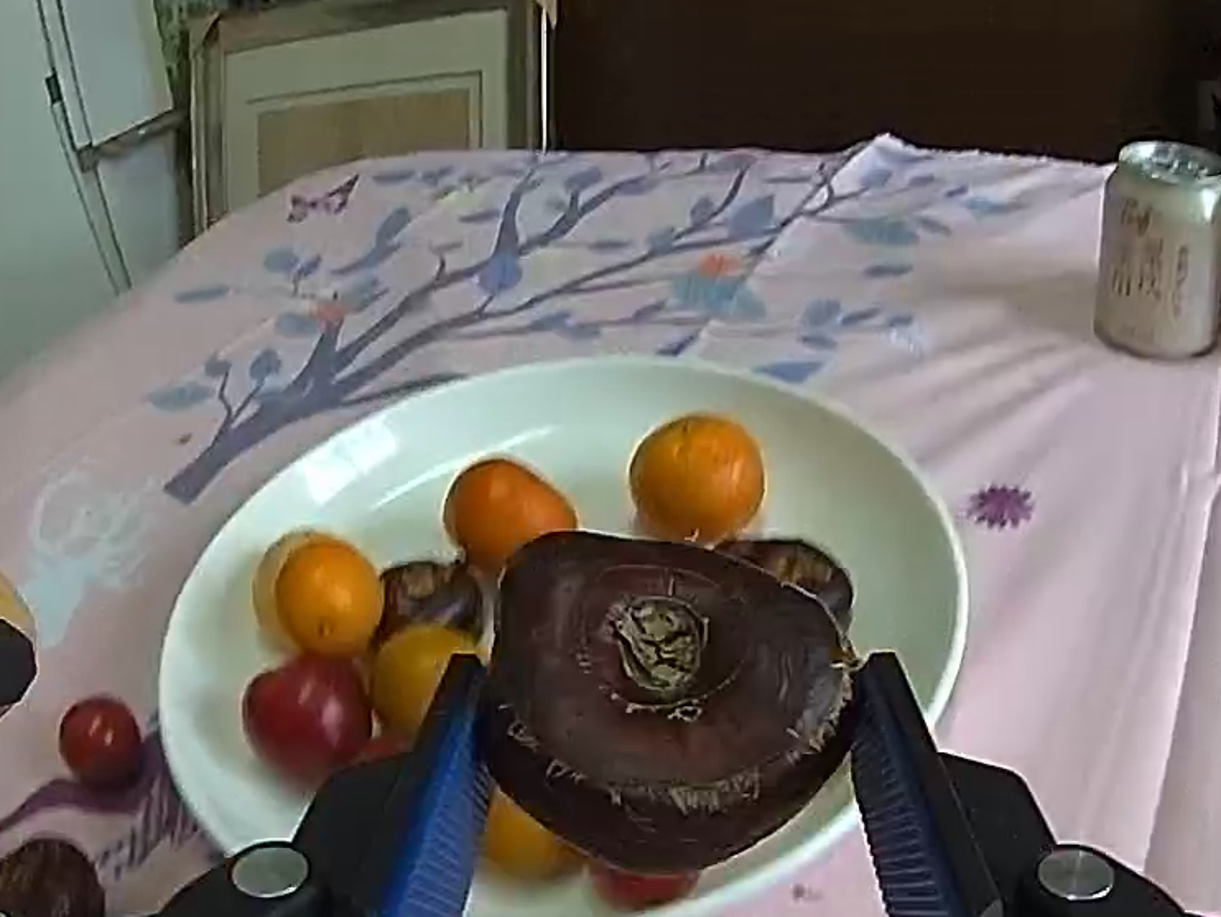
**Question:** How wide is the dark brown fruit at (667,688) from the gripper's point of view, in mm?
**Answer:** about 41 mm

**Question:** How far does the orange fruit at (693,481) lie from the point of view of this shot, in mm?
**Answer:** about 340 mm

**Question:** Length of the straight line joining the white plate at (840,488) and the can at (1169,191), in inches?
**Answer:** about 8.4 in

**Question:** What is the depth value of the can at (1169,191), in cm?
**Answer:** about 40.8 cm

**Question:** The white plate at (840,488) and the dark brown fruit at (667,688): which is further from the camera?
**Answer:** the white plate

